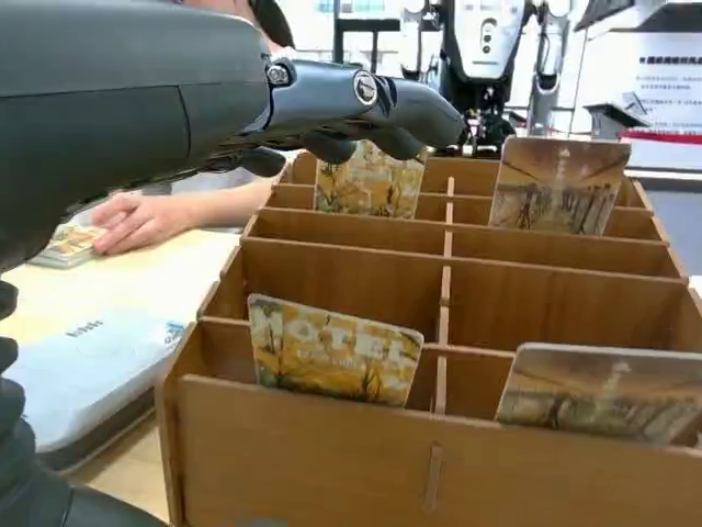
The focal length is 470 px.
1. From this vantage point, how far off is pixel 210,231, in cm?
60.1 centimetres
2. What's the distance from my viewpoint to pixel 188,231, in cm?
58.4 centimetres
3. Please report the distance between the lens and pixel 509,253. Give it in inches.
8.8 inches
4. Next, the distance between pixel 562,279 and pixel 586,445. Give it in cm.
7.8 centimetres
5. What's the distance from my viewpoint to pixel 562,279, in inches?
7.9 inches
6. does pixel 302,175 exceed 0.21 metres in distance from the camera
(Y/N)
Y
